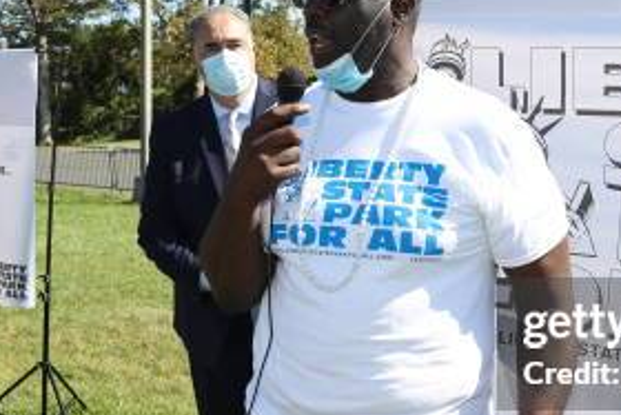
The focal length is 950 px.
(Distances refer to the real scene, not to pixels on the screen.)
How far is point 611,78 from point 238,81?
4.36ft

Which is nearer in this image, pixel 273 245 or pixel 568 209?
pixel 273 245

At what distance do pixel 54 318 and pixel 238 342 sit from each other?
5.49 meters

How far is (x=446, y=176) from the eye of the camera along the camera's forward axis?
180cm

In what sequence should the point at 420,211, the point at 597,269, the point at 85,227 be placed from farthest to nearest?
1. the point at 85,227
2. the point at 597,269
3. the point at 420,211

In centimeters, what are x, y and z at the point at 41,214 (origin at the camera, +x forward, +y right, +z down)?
(1734, -481, 12)

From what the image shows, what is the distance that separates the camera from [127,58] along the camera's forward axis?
130ft

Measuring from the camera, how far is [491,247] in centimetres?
186

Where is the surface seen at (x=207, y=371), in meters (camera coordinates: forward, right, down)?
(3.63, -0.39, 0.62)

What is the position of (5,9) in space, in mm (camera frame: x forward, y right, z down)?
(32776, -10292, -6696)

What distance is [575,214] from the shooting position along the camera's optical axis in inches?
133

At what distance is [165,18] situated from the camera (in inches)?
1226

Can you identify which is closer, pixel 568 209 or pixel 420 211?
pixel 420 211

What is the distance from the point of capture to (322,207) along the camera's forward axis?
6.14 feet

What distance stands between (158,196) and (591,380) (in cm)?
178

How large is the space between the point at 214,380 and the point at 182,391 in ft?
9.37

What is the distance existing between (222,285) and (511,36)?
188 centimetres

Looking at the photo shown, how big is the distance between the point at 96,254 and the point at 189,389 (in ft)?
20.9

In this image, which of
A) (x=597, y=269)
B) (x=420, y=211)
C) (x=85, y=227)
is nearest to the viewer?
(x=420, y=211)

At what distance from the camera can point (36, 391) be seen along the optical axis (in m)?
6.33

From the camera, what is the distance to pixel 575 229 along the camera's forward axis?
338 cm

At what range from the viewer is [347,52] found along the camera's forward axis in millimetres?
1884

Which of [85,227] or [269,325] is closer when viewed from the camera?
[269,325]
